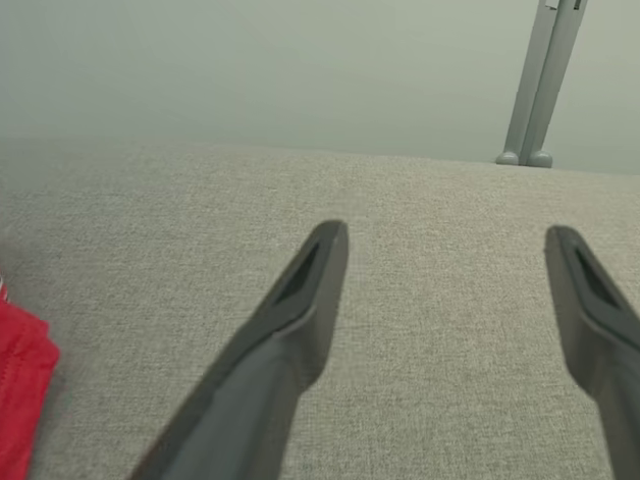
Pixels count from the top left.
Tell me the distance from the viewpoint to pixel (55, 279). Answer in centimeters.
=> 28.5 cm.
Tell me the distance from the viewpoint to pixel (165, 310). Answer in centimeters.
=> 26.7 cm.
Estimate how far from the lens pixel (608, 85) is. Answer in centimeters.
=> 62.0 cm.
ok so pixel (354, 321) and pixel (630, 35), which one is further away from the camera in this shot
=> Pixel (630, 35).
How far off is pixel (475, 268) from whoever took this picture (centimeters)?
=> 29.1 cm.
